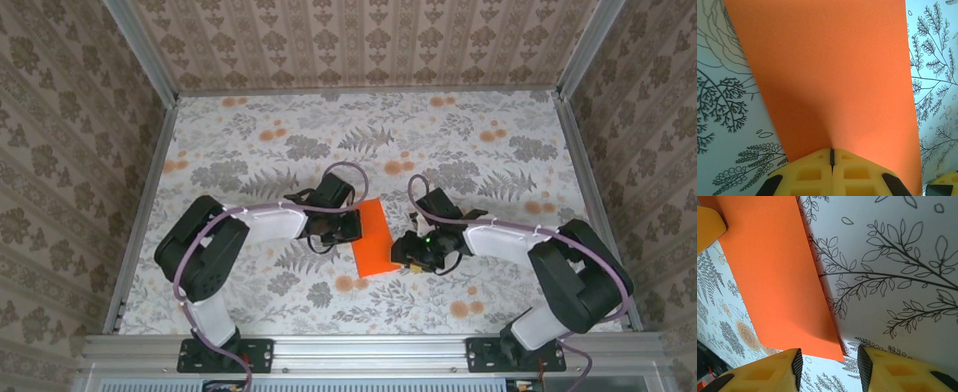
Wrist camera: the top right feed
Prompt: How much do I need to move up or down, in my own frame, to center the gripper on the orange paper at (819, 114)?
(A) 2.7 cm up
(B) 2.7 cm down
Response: A

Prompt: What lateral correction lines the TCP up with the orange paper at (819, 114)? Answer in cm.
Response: 0.7 cm to the left

